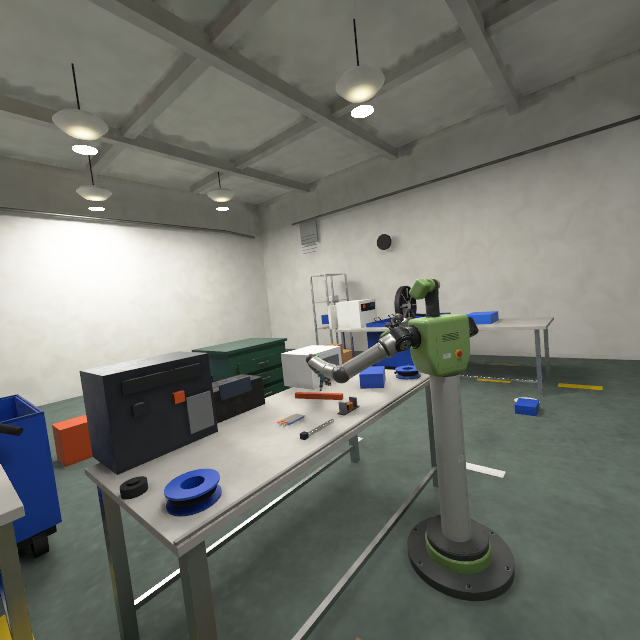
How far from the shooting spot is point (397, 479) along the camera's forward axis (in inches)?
102.61

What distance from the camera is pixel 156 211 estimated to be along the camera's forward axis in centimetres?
797.4

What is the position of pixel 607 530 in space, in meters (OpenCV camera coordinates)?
(1.650, 1.208, 1.887)

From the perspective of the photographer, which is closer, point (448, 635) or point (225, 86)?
point (448, 635)

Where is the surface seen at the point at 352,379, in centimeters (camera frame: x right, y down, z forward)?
(24.7, 45.3, 250.2)

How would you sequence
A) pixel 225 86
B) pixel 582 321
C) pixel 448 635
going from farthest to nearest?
pixel 582 321 → pixel 225 86 → pixel 448 635

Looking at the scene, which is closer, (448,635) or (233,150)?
(448,635)

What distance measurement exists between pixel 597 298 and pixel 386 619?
19.765ft

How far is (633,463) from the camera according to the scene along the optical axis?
249.8cm

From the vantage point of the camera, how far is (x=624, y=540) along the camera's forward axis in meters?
1.806

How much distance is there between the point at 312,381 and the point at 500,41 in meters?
5.181

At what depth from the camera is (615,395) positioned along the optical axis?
385.3 cm

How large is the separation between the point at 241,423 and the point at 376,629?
1.116m

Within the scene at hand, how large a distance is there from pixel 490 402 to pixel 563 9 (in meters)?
4.780

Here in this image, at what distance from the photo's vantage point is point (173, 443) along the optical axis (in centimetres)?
154.5

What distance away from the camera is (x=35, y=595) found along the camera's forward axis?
72.57 inches

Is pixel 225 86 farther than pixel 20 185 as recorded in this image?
No

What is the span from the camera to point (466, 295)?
21.990ft

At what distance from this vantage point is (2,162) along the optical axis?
19.410 feet

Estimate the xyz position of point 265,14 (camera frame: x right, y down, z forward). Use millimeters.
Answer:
(-591, -3314, 3567)

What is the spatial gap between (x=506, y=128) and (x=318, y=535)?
702.5 cm

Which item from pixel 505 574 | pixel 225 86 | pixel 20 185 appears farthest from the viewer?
pixel 20 185

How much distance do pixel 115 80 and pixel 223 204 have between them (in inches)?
200.94
